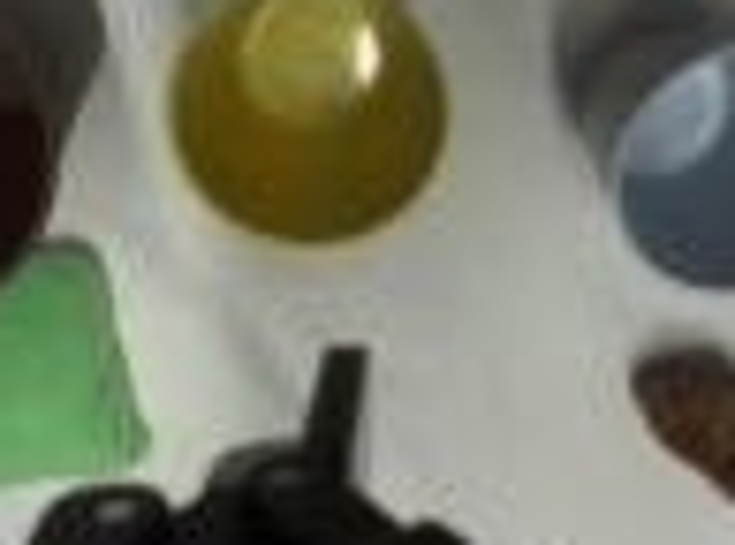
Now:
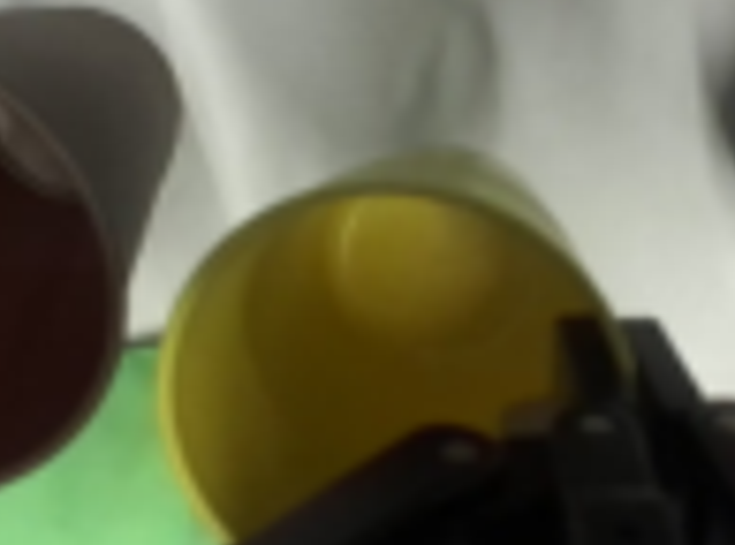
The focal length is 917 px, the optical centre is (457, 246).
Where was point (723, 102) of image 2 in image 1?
[569, 72]
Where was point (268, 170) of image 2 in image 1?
hidden
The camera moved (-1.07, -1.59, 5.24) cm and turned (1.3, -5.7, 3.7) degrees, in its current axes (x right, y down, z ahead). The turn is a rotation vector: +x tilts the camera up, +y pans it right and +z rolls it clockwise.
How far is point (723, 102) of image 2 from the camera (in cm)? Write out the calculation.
Same point in image 1: (569, 72)
Lens distortion: small
Corrected for the turn = (569, 72) rotated by (-1.3, 5.7, -3.7) degrees = (651, 81)
Shift in x = 651 − 723 = -72 px
Pixels from centre = 651 − 457 = 194 px
Depth = (focal length × move right − pixels from centre × move ahead) / shift = (917 × (-1.07) − 194 × 5.24) / (-72) = (-981.19 − 1016.56) / (-72) = -1997.75 / (-72) = 27.7 cm
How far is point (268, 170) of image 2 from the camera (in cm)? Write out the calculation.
Same point in image 1: hidden, so can't triangulate
Depth ≈ 27.9 cm
